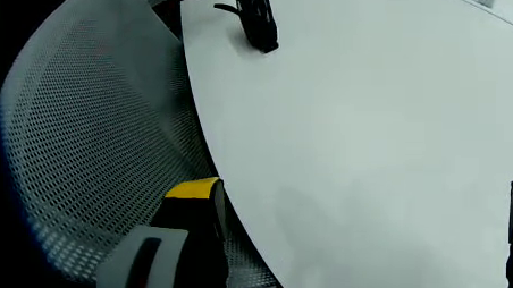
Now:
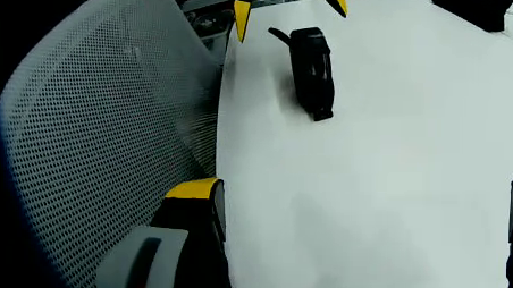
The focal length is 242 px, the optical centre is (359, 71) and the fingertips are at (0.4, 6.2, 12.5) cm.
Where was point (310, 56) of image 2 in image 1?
[254, 2]
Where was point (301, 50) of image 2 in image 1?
[247, 2]
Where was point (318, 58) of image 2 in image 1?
[260, 2]
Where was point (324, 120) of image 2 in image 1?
[270, 53]
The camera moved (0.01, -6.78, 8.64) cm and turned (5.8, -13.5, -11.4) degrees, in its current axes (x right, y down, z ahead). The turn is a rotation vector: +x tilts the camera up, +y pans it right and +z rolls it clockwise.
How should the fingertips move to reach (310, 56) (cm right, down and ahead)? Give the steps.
Same point in image 1: (254, 2)
Lens distortion: too large to triangulate
Depth by eye ≈ 26.6 cm
Right of the camera = (x - centre x) * depth / focal length = (310 - 359) * 26.6 / 242 = -5.4 cm
Down from the camera = (y - centre y) * depth / focal length = (56 - 71) * 26.6 / 242 = -1.6 cm
Offset = (right, down, depth) - fingertips = (-5.4, -1.6, 26.6) - (0.4, 6.2, 12.5) = (-5.8, -7.8, 14.1) cm
Between the fingers? no
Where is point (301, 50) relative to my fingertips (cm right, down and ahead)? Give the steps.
Same point in image 1: (247, 2)
Lens distortion: too large to triangulate
Depth by eye ≈ 26.6 cm
Right of the camera ≈ -6.5 cm
Down from the camera ≈ -2.4 cm
Offset = (right, down, depth) - fingertips = (-6.5, -2.4, 26.6) - (0.4, 6.2, 12.5) = (-6.9, -8.6, 14.1) cm
Between the fingers? no
